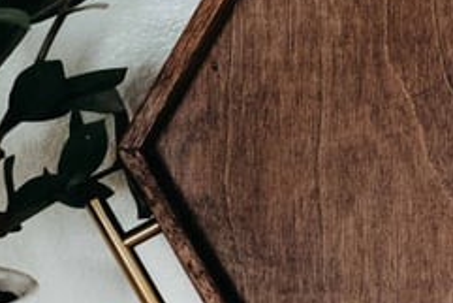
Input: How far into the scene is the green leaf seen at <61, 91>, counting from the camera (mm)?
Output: 1077
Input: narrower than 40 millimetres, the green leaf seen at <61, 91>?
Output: yes
